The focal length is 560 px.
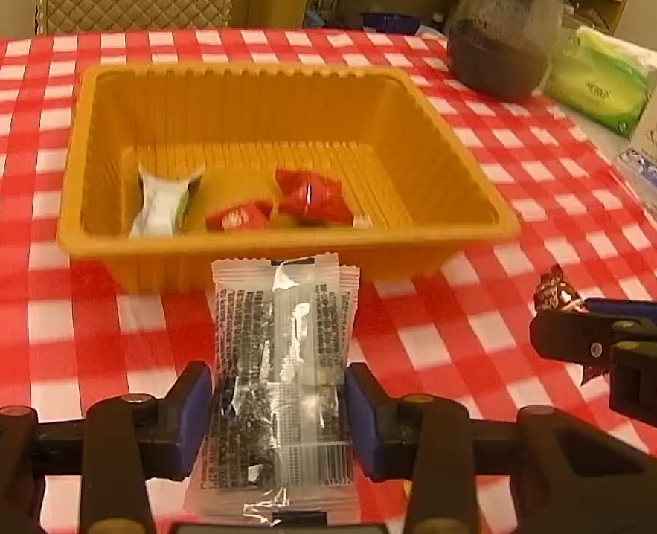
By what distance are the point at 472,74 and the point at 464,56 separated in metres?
0.02

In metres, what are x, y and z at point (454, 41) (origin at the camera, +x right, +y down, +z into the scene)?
(0.154, -0.265, 0.611)

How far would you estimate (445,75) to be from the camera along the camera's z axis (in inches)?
25.12

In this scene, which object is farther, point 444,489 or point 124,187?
point 124,187

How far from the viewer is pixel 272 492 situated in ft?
0.46

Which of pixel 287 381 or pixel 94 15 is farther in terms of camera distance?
pixel 94 15

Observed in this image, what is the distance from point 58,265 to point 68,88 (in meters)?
0.23

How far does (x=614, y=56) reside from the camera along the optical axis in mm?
618

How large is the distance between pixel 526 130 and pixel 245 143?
1.048 ft

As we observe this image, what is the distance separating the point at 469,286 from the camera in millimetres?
389

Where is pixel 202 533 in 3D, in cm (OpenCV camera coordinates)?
(-1.5, 3.3, 6.1)

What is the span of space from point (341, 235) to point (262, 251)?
4.4 cm

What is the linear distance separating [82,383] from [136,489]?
0.769 ft

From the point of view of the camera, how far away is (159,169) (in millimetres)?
410

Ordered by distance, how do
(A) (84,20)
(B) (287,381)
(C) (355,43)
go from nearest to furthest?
(B) (287,381), (C) (355,43), (A) (84,20)

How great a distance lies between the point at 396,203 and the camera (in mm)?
438

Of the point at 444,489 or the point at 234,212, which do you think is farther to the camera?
the point at 234,212

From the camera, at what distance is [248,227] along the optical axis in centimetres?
35.3

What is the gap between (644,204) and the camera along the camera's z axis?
0.52m

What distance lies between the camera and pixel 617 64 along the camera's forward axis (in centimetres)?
61.8

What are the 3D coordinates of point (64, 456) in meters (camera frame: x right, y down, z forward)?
(-0.046, 0.035, 0.087)

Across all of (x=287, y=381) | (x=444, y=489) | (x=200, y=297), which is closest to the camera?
(x=444, y=489)

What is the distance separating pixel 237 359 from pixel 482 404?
213 mm
